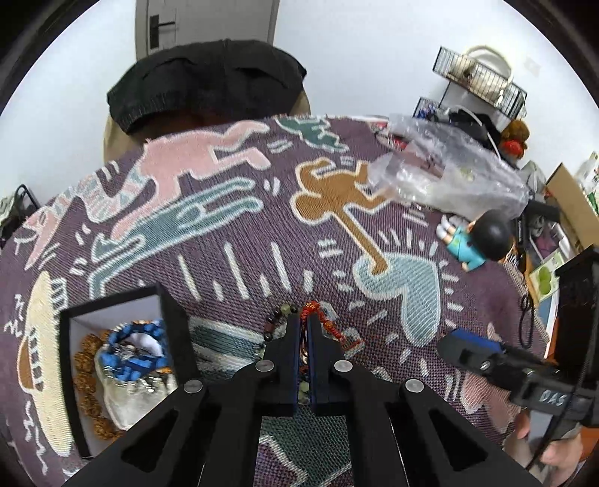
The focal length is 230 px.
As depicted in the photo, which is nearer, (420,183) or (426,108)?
(420,183)

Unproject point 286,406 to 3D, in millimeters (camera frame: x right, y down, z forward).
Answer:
(-5, 48, 65)

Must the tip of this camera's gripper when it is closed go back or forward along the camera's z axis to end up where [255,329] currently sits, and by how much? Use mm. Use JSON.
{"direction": "forward", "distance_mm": 50}

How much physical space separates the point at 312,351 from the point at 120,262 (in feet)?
0.73

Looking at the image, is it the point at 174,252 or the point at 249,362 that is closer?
the point at 249,362

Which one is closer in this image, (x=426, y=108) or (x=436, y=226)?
(x=436, y=226)

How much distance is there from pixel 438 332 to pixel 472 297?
8.3cm

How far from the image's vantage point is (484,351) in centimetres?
10.3

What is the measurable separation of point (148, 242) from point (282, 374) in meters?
0.21

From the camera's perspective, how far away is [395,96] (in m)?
0.67

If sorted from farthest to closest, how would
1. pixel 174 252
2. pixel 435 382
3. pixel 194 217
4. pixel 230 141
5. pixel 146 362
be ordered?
pixel 230 141
pixel 194 217
pixel 174 252
pixel 435 382
pixel 146 362

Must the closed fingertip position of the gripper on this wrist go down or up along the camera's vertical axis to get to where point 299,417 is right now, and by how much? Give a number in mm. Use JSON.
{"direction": "down", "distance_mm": 84}

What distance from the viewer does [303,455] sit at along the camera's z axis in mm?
128

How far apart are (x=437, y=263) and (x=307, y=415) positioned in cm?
22.3

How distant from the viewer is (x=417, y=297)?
0.717 feet

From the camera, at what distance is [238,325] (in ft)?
0.59

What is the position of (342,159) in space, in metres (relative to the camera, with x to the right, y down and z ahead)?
(0.064, -0.158, 0.333)

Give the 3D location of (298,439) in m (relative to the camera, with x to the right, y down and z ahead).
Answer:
(-0.003, 0.134, 0.135)

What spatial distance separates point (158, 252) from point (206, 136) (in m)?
0.20

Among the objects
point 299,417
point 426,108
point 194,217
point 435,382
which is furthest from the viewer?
point 426,108

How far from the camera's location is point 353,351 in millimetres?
181

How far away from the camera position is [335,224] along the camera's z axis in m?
0.26

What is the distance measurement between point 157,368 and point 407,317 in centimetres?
21.6

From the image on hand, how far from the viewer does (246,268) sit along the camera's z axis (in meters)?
0.21

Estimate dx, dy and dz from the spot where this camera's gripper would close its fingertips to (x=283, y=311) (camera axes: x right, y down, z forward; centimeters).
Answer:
(-1.5, 0.8, 6.0)

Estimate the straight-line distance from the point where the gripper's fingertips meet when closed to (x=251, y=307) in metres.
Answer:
0.07

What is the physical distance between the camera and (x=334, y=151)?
34.4 centimetres
